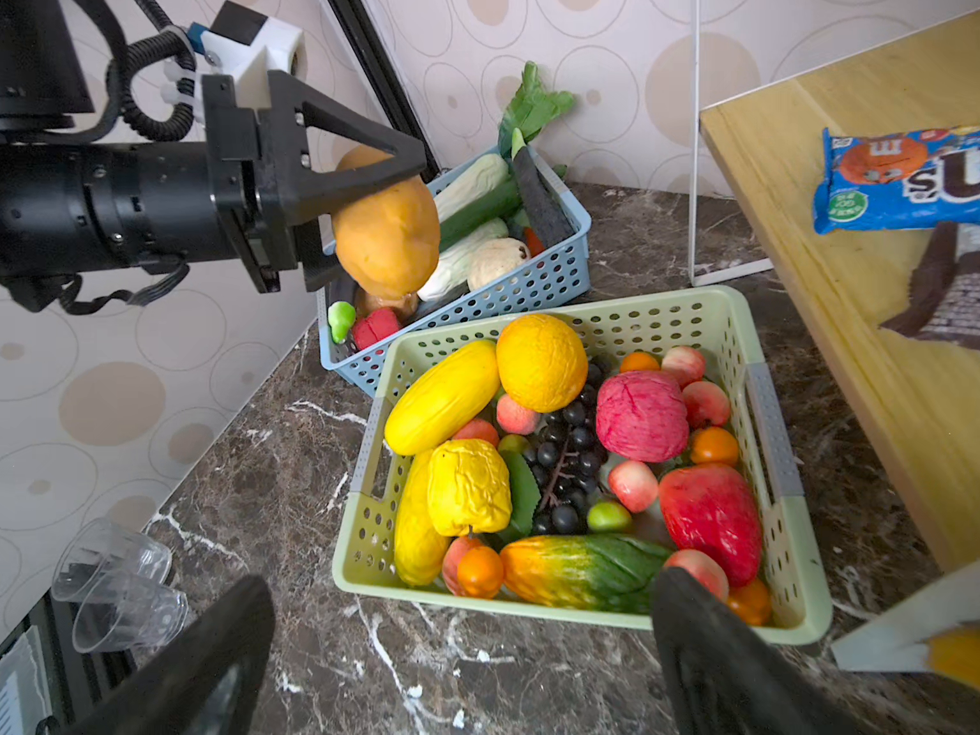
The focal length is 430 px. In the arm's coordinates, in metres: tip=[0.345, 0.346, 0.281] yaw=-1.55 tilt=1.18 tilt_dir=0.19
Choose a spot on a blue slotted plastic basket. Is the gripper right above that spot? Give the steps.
Blue slotted plastic basket: pixel (515, 290)
Spot straight below the gripper: (610, 676)
Offset right in the image ~ -0.020 m
Offset up in the image ~ 0.293 m
Image right, in the arm's axes = (cos(yaw), sin(yaw)) = (cos(-1.55), sin(-1.55)) = (0.021, -1.000)
Image up, in the arm's axes = (-sin(yaw), cos(yaw)) = (1.000, 0.021)
Move = offset right * image right + offset up * image up = -0.020 * (0.021, -1.000) + 0.293 * (1.000, 0.021) = (0.293, 0.026) m
Goal = tip + move = (0.345, 0.346) + (0.293, 0.026) = (0.638, 0.372) m
Length of the move = sqrt(0.293**2 + 0.026**2) = 0.294 m
Lined up (within 0.02 m)? 0.294 >= 0.02, so no
